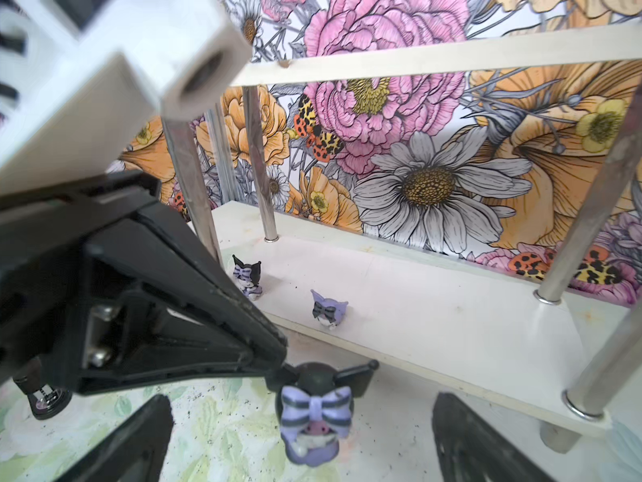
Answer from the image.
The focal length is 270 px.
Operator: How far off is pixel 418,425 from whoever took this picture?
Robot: 0.321 m
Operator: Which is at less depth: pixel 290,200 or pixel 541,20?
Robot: Pixel 541,20
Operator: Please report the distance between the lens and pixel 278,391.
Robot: 0.116 m
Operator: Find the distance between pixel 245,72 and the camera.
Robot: 0.237 m
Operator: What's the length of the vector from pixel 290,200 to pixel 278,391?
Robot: 0.746 m
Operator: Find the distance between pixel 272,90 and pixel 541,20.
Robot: 0.528 m
